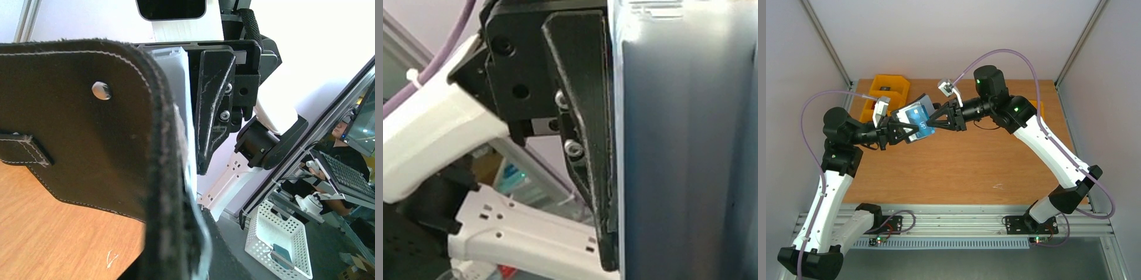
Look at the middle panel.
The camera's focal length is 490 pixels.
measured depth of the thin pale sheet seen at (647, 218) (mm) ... 87
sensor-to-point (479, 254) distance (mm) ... 477
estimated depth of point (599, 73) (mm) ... 142
